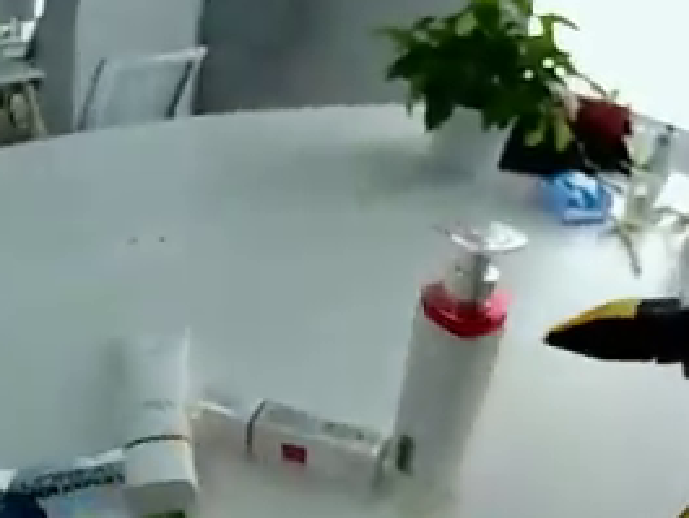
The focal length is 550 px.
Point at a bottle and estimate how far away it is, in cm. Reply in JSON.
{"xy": [458, 324], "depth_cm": 26.3}
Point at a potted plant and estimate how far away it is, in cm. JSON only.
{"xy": [487, 71], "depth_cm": 85.2}
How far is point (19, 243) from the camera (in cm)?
50.9
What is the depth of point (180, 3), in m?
2.310
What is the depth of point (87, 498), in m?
0.269
